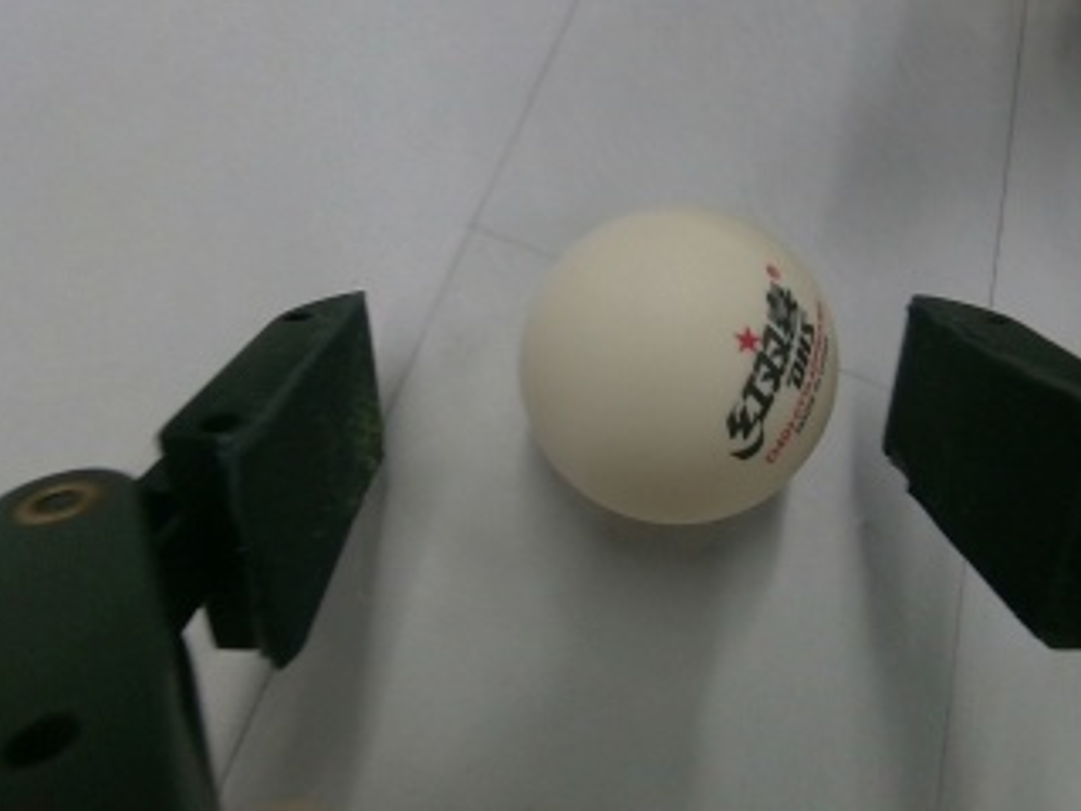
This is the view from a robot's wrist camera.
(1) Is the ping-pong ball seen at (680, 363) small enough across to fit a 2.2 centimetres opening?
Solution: No
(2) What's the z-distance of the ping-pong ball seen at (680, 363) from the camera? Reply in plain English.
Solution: The ping-pong ball seen at (680, 363) appears at a camera distance of 76 millimetres.
